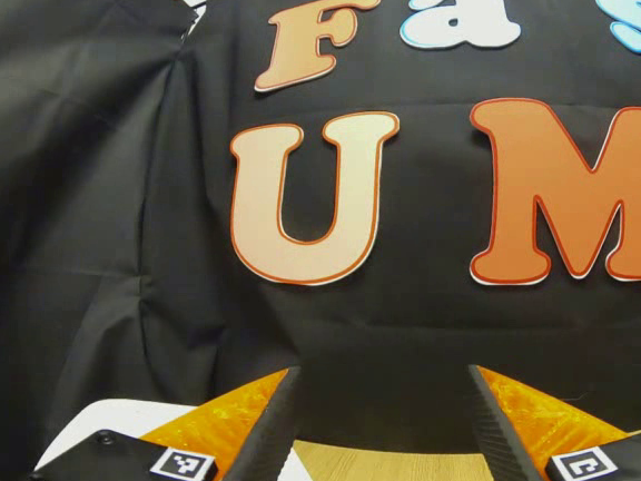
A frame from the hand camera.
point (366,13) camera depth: 63.4 centimetres
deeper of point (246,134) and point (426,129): point (246,134)
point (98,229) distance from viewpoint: 69.6 centimetres
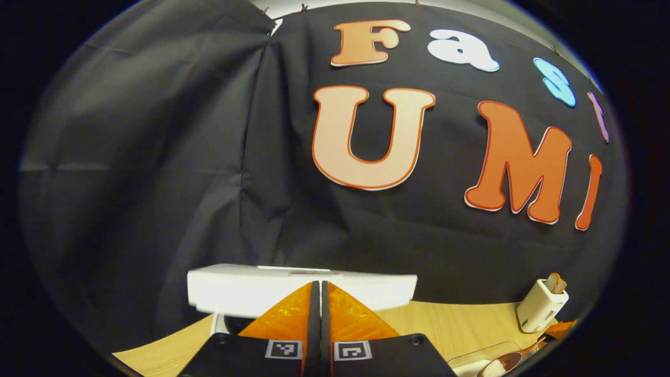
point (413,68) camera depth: 46.5 centimetres
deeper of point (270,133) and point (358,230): point (270,133)
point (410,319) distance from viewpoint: 49.9 centimetres
